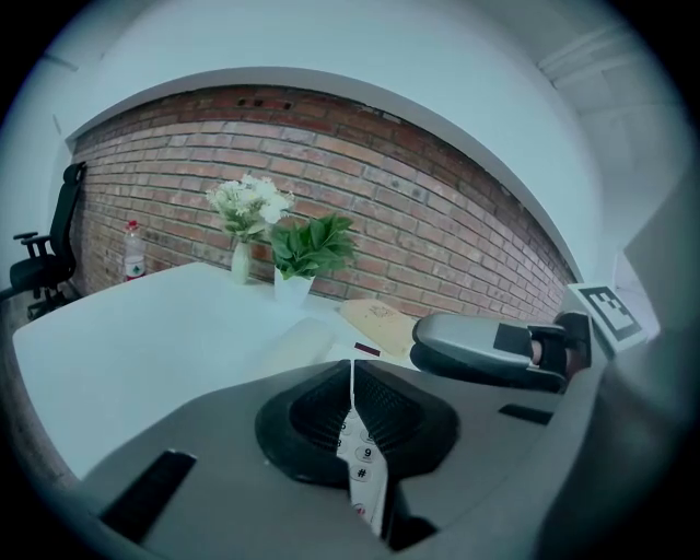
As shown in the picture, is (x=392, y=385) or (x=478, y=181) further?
(x=478, y=181)

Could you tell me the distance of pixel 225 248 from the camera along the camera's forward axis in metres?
0.500

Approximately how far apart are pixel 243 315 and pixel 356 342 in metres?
0.261

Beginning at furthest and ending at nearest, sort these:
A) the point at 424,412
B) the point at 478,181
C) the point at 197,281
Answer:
the point at 478,181 → the point at 197,281 → the point at 424,412

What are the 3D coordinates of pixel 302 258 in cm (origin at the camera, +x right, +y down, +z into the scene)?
(-11.8, -5.2, 39.2)

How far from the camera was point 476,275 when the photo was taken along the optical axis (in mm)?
640

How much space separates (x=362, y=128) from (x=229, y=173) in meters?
0.487

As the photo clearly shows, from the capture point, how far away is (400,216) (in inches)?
21.41

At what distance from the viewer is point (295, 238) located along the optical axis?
0.371m

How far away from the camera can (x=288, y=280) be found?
15.17 inches

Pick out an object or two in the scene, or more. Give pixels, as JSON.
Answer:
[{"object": "keypad", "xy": [361, 455]}]

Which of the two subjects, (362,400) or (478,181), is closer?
(362,400)

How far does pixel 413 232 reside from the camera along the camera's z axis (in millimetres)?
563

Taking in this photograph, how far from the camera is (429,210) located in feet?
1.799

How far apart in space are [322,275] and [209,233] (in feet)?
1.463

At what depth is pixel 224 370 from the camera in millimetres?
186

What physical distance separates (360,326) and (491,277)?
0.706 m

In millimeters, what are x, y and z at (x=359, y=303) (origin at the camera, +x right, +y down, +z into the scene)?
(25, 70, 484)
